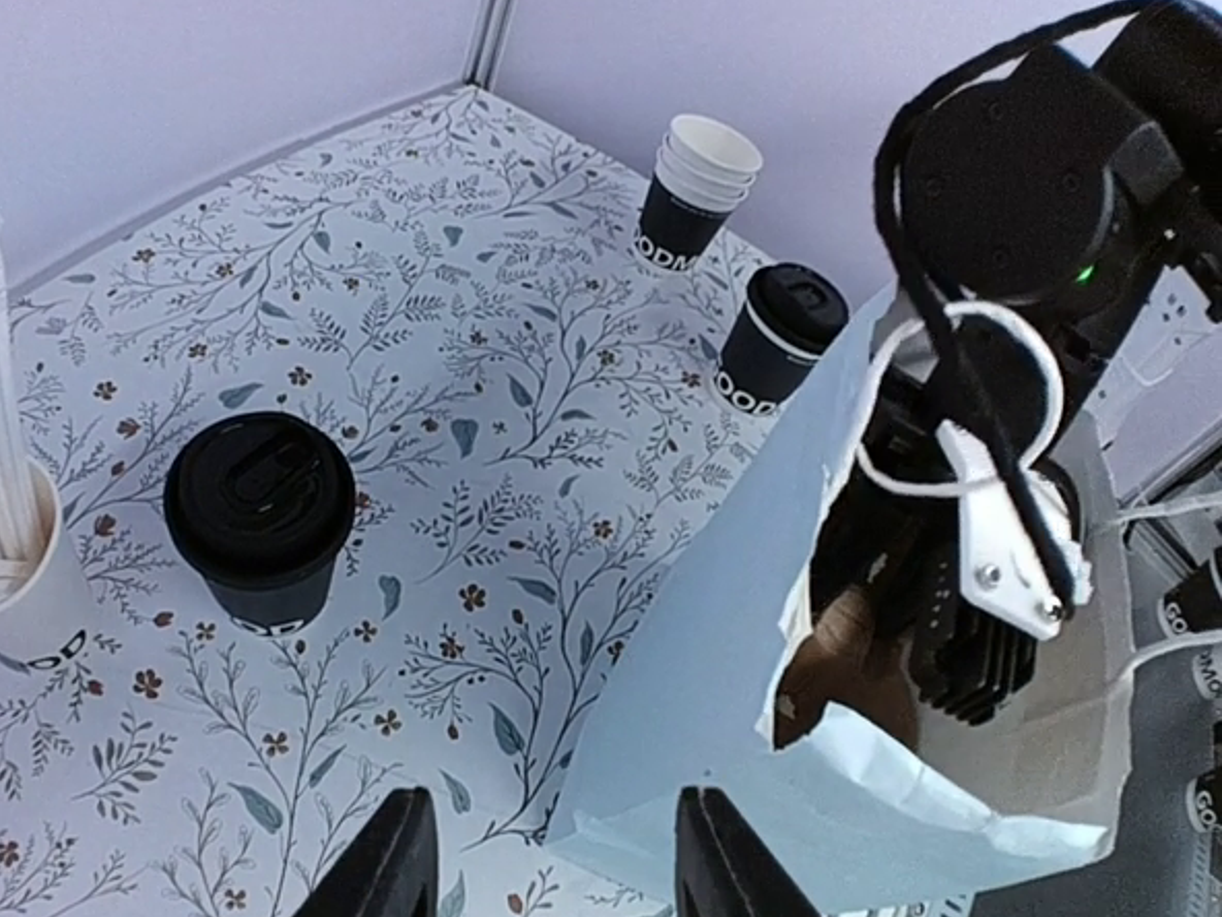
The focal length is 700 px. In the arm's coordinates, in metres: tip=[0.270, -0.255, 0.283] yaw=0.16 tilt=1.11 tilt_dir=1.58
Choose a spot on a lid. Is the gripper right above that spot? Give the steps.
Lid: pixel (261, 484)
Going straight down, the gripper lands at: (399, 881)
Offset right in the picture ≈ -0.086 m
Offset up in the picture ≈ 0.151 m
Picture right, in the arm's axes = (cos(yaw), sin(yaw)) = (cos(0.16), sin(0.16)) = (0.987, 0.159)
Picture up, in the arm's axes = (-sin(yaw), cos(yaw)) = (-0.159, 0.987)
Move = offset right × picture right + offset up × picture up = -0.086 × (0.987, 0.159) + 0.151 × (-0.159, 0.987) = (-0.109, 0.135) m
Goal = tip + move = (0.270, -0.255) + (-0.109, 0.135) = (0.161, -0.120) m
Length of the move = √((-0.109)² + 0.135²) = 0.174 m
Lined up (within 0.02 m)? 0.174 ≥ 0.02, so no
